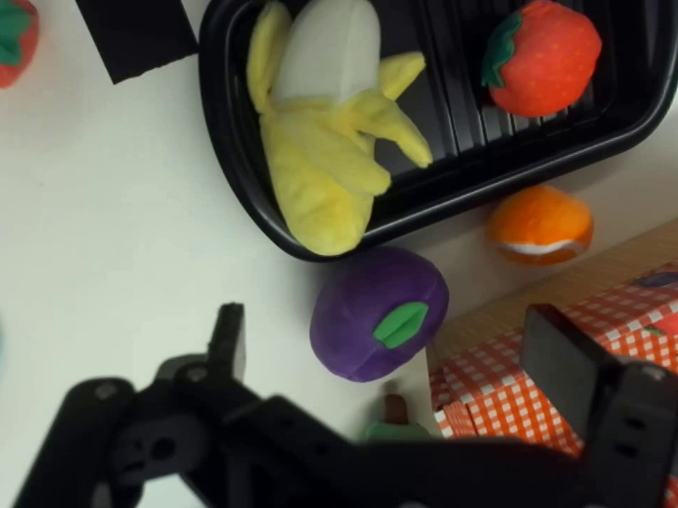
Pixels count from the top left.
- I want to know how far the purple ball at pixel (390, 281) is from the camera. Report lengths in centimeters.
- 27.3 cm
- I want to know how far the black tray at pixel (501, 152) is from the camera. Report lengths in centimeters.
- 30.7 cm
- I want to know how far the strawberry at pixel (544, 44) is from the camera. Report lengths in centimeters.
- 24.9 cm
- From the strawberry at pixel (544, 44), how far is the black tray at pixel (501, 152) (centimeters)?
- 7.1 cm
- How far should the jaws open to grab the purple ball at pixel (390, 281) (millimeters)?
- 82 mm
